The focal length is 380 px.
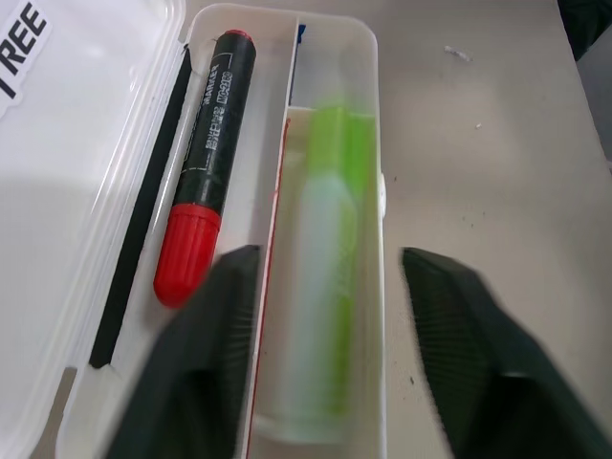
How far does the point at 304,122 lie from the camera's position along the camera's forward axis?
0.496 feet

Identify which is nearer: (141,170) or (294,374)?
(294,374)

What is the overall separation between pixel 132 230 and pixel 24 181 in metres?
0.034

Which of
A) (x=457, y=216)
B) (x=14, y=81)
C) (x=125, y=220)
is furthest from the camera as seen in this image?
(x=457, y=216)

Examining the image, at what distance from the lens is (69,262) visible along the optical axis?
0.110 metres

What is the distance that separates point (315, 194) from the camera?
5.19 inches

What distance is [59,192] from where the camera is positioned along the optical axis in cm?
11.1

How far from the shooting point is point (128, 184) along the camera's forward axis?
130 millimetres

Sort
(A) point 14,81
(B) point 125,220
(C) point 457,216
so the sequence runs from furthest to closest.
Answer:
(C) point 457,216 → (B) point 125,220 → (A) point 14,81

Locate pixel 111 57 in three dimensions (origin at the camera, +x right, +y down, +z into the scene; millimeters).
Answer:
(-70, -63, 135)

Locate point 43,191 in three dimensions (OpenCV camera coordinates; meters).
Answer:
(-0.075, -0.011, 0.107)

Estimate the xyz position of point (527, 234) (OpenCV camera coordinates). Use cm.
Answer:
(8.8, 0.2, 14.8)

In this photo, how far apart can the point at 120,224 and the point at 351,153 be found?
0.276 ft

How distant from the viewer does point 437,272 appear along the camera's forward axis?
83 mm

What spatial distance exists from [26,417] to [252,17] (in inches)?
6.80

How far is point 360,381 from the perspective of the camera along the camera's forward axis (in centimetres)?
11.5

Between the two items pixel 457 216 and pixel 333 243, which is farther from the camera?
pixel 457 216

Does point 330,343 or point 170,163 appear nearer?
point 330,343

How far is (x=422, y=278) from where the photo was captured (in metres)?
0.092

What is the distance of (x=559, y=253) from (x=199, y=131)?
146 millimetres

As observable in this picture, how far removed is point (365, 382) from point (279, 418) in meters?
0.028

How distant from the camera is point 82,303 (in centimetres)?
11.0
